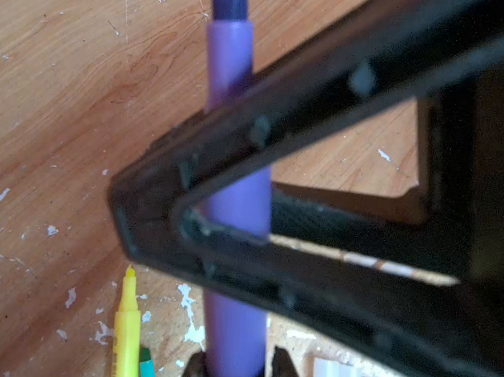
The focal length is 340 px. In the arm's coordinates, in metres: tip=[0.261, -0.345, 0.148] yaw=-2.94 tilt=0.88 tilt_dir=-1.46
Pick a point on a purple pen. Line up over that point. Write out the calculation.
Purple pen: at (229, 56)
Going straight down, the gripper lands at: (230, 371)
Gap right in the picture ≈ -0.007 m
Gap up in the picture ≈ 0.052 m
Picture right, in the arm's axes = (cos(yaw), sin(yaw)) = (cos(-2.94), sin(-2.94)) = (-0.980, -0.200)
Picture up, in the arm's axes = (-sin(yaw), cos(yaw)) = (0.200, -0.980)
Move = gap right · picture right + gap up · picture up = -0.007 · (-0.980, -0.200) + 0.052 · (0.200, -0.980) = (0.017, -0.050) m
Target = tip + move = (0.261, -0.345) + (0.017, -0.050) = (0.278, -0.395) m
Length of the move = √(0.017² + (-0.050)²) = 0.053 m
Already lined up (within 0.02 m)? 0.053 ≥ 0.02, so no
